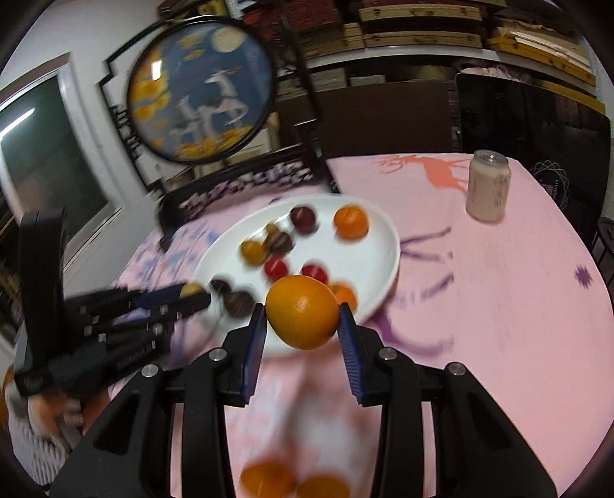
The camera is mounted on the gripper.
**quick q: the spot at (x=144, y=137) farther from cam than the spot at (x=255, y=53)?**
yes

**quick q: the spot at (x=290, y=166) farther from cam than the spot at (x=370, y=270)?**
yes

**quick q: the spot at (x=226, y=121) farther from cam than the spot at (x=332, y=352)?**
yes

**How far back from the lens is the spot at (x=341, y=366)? (in inches)**
The camera is 7.4 inches from the spot at (x=341, y=366).

